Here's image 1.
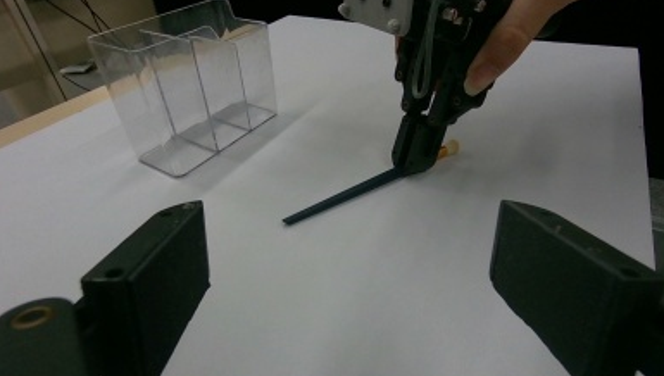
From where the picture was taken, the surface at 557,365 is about 17.2 centimeters away.
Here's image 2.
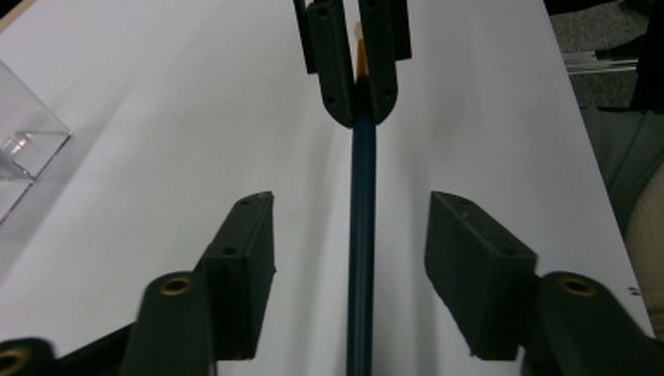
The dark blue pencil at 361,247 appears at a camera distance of 11.3 centimeters.
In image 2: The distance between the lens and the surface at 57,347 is 15.7 centimeters.
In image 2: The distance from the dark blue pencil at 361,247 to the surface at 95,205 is 16.9 centimeters.
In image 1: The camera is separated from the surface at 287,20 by 64.5 centimeters.
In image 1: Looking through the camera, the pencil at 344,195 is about 26.7 centimeters away.
